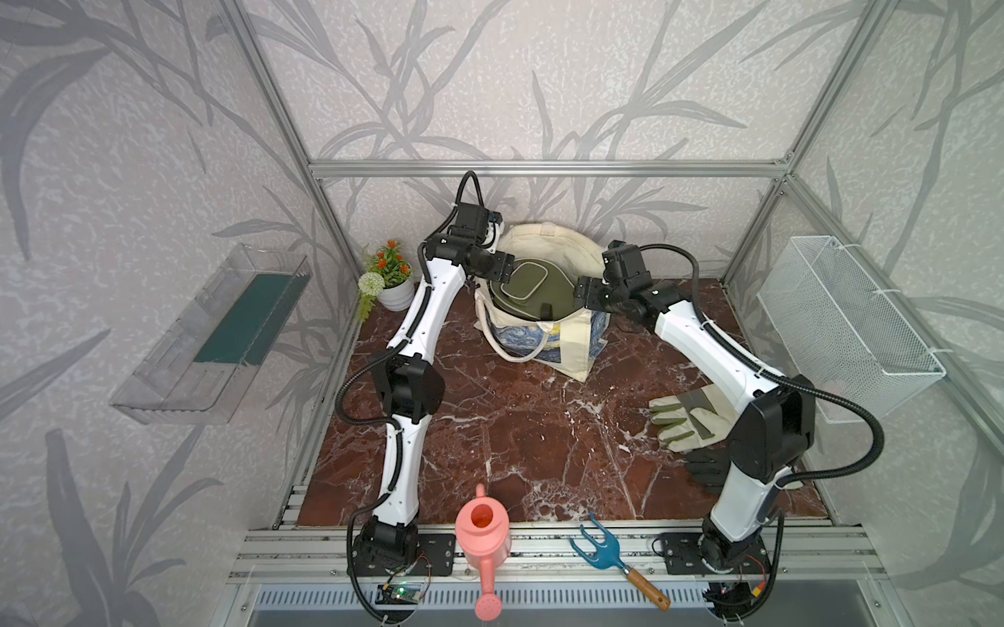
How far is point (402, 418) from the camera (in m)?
0.621
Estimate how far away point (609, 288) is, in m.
0.746
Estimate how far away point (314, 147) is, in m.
0.932
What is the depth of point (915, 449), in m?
0.678
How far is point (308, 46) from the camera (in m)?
0.773
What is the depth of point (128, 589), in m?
0.552
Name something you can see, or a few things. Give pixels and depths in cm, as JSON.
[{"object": "aluminium front rail", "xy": [837, 548], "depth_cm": 76.9}, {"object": "pink watering can", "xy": [483, 538], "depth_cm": 66.9}]
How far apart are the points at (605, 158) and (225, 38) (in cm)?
81.4
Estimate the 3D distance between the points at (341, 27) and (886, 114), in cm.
106.3
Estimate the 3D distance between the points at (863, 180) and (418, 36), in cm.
94.4
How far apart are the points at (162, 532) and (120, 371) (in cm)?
26.9
